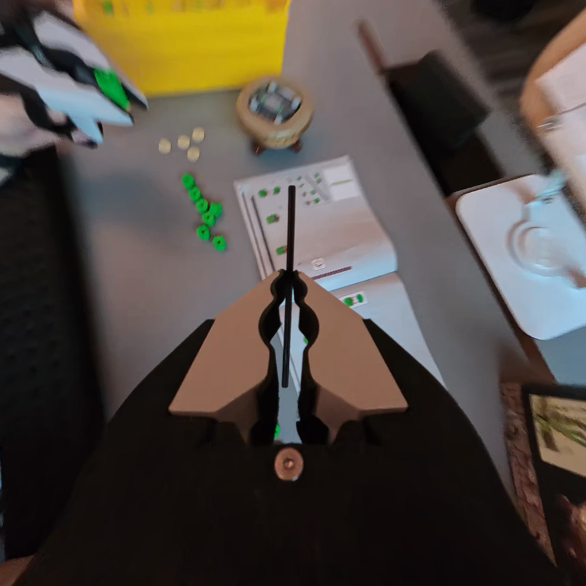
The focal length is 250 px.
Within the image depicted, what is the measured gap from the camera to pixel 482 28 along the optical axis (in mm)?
1508

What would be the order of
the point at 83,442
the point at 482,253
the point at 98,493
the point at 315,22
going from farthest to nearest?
the point at 315,22, the point at 482,253, the point at 83,442, the point at 98,493

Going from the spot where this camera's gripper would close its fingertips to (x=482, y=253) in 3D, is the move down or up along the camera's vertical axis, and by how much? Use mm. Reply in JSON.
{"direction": "up", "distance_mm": 43}

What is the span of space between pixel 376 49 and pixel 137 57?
38.7cm

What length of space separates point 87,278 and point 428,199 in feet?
1.579

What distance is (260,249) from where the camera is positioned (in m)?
0.331

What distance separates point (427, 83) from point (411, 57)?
0.122m

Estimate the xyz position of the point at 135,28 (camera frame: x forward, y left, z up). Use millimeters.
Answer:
(298, 191, 320)

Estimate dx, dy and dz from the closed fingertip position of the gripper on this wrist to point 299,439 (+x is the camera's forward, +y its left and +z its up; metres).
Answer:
(0.128, -0.009, -0.180)

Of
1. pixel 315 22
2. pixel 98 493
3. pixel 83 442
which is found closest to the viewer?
pixel 98 493

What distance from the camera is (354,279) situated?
0.322 meters

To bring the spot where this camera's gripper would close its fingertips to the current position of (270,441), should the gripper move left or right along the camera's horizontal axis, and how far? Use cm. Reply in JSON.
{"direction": "left", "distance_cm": 2.4}

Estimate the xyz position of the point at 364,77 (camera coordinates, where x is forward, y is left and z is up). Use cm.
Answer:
(41.5, -12.1, 36.3)

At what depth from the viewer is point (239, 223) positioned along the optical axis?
342 millimetres

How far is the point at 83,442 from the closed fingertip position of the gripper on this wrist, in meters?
0.285

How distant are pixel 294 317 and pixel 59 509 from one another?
29.6 cm

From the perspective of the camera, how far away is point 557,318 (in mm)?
328

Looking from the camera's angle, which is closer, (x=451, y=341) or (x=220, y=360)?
(x=220, y=360)

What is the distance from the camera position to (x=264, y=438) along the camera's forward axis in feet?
0.909

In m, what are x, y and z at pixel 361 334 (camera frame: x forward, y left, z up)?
(0.088, -0.025, -0.015)

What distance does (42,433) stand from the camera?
0.818ft

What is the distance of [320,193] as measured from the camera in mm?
359

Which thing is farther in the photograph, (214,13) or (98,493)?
(214,13)

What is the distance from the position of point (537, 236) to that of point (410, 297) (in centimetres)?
20.5

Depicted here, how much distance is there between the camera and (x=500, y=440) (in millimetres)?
291

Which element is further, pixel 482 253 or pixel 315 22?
pixel 315 22

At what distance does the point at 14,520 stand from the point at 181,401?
0.339 meters
